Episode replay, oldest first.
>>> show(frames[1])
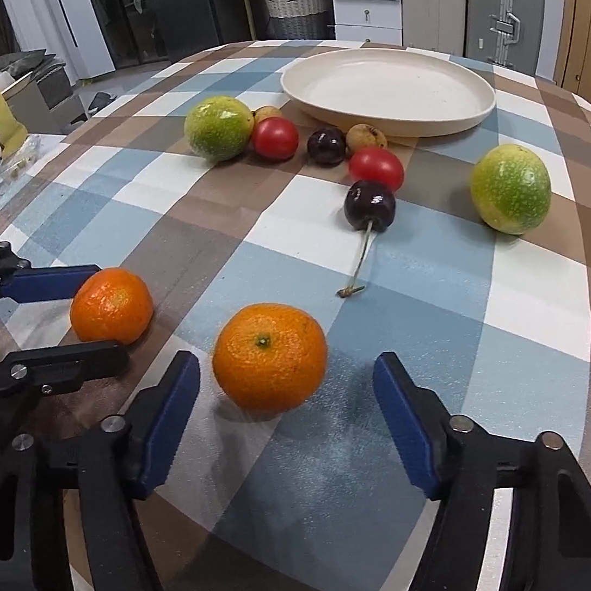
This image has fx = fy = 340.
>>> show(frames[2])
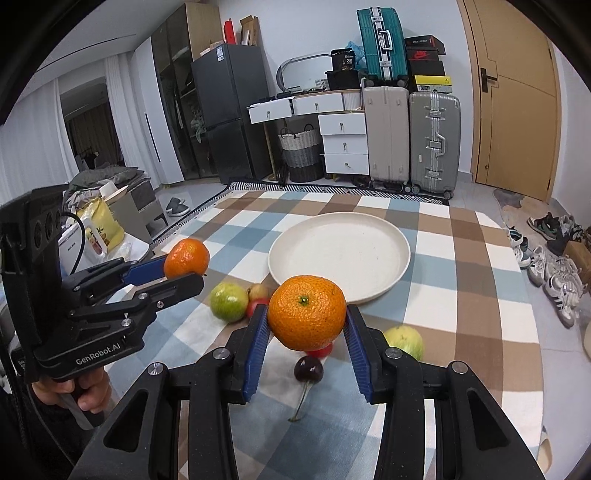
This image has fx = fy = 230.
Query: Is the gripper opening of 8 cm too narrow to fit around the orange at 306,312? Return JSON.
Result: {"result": false}
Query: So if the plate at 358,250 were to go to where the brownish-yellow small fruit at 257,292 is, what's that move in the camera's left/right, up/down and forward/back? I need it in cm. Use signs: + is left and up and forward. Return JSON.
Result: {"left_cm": 13.5, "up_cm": -5.2, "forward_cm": -6.7}
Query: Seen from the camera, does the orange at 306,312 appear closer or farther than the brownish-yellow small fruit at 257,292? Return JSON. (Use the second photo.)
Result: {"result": "closer"}
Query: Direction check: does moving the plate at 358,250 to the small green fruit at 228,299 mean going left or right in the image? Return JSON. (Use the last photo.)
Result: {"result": "left"}
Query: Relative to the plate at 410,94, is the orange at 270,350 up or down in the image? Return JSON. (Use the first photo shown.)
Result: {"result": "down"}
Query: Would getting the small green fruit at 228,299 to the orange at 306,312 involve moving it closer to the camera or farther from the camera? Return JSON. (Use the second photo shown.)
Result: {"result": "closer"}
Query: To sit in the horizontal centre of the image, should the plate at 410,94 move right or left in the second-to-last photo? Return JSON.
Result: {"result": "left"}
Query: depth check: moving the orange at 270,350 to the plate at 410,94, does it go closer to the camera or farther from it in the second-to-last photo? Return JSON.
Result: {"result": "farther"}
